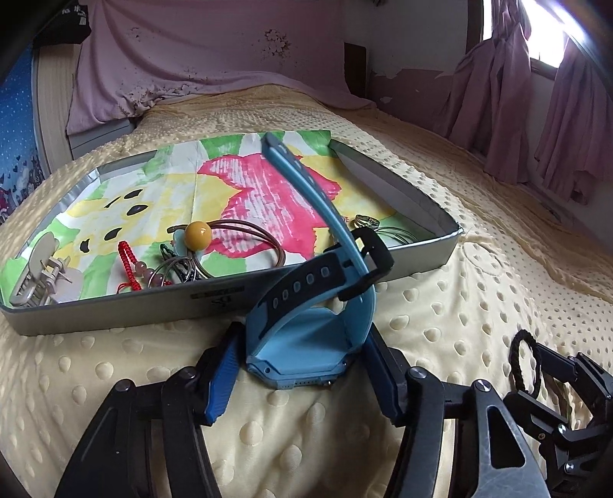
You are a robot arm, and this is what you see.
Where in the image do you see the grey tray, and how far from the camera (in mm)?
<153, 303>, 88 millimetres
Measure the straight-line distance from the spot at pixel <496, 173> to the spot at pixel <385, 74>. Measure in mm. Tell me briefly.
They're about 1115 millimetres apart.
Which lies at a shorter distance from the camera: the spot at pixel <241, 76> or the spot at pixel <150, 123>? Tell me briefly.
The spot at pixel <150, 123> is closest.
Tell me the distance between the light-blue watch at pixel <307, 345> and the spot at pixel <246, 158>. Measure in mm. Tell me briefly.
Roughly 248 millimetres.
